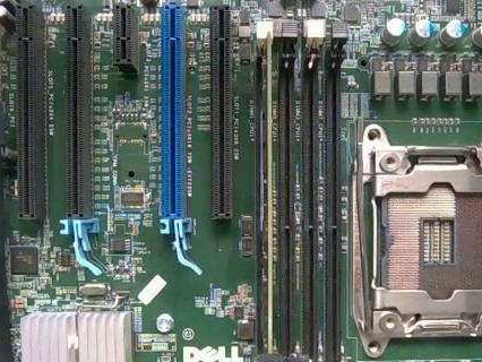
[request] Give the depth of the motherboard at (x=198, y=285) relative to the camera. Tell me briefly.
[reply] 0.195 m from the camera.
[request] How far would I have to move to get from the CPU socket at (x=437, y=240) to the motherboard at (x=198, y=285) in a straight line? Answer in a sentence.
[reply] I'd say 0.108 m.
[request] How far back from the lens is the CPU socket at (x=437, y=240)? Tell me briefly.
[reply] About 0.194 m from the camera.
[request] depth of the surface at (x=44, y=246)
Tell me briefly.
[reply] 0.197 m from the camera.
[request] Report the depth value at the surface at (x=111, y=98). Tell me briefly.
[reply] 0.202 m from the camera.
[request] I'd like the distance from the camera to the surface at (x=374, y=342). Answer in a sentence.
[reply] It's roughly 0.193 m from the lens.
